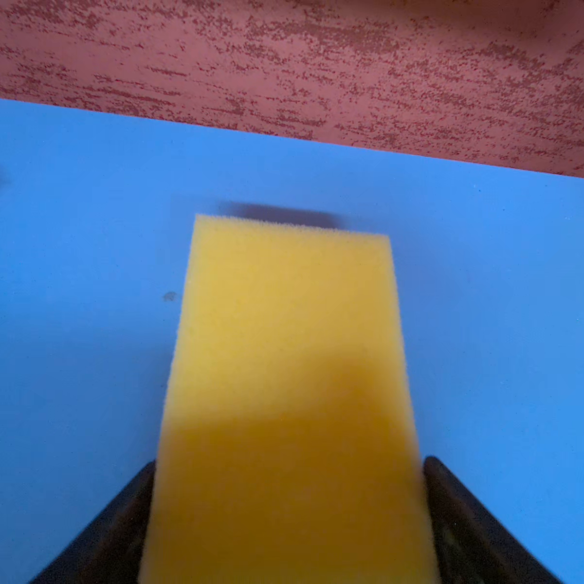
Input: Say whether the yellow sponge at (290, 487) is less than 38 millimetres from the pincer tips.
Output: yes
